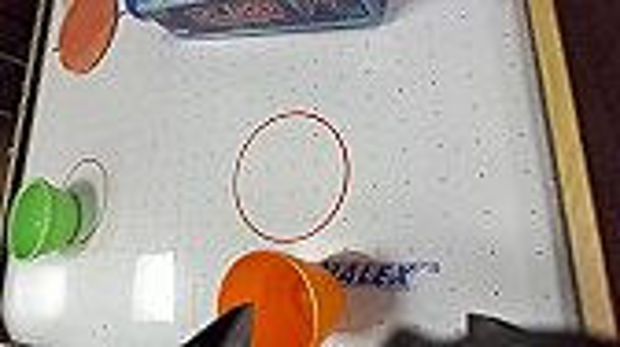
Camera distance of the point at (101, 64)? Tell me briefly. Somewhere near 51.3 cm.
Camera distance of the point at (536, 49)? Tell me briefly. Somewhere near 21.7 cm.
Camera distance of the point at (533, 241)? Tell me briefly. Somewhere near 21.0 cm.
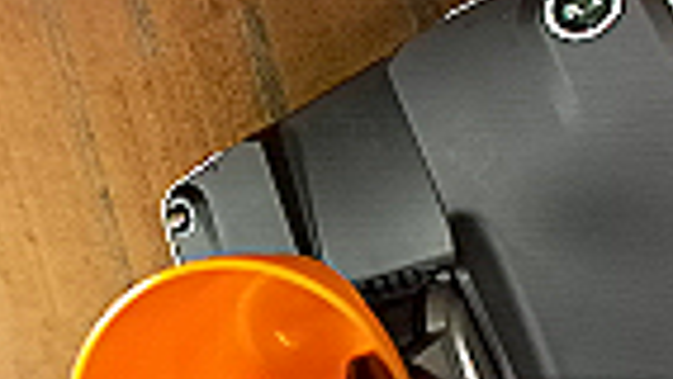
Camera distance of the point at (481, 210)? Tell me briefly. Somewhere near 41.6 cm.
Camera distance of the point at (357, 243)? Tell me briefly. Somewhere near 52.5 cm.
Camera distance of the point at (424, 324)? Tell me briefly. Somewhere near 36.2 cm.
